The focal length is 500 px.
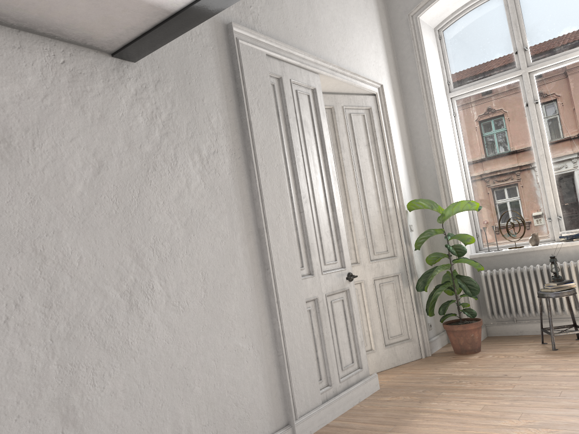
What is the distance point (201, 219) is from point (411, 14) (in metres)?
4.16

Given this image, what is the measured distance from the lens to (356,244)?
4.96 meters

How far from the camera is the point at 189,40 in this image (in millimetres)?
3217

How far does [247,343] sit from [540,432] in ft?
5.91

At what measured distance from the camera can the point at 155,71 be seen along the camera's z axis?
9.66 ft

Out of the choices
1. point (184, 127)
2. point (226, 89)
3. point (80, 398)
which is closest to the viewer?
point (80, 398)

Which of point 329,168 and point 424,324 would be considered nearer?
point 329,168

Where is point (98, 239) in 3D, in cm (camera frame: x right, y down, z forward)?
(-94, 9, 246)

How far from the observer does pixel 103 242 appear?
248 centimetres

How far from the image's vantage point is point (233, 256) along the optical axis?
3202mm

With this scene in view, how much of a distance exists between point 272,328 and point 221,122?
1423 mm

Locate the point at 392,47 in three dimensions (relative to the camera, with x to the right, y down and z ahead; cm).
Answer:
(123, -207, 597)

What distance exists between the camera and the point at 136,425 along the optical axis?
245 centimetres

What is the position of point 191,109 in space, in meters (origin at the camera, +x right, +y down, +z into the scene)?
(-0.61, -0.70, 3.13)

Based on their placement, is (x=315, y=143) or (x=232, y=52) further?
(x=315, y=143)

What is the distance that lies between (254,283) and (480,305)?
11.4ft

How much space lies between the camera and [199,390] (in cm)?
280

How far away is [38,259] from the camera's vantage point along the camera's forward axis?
2.21 meters

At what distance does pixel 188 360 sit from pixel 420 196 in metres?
3.86

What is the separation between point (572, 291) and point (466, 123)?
2324mm

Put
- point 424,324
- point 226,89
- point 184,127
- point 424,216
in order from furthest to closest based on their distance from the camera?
point 424,216
point 424,324
point 226,89
point 184,127

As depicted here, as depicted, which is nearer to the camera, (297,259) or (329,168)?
(297,259)

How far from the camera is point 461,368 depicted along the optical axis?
4550 mm
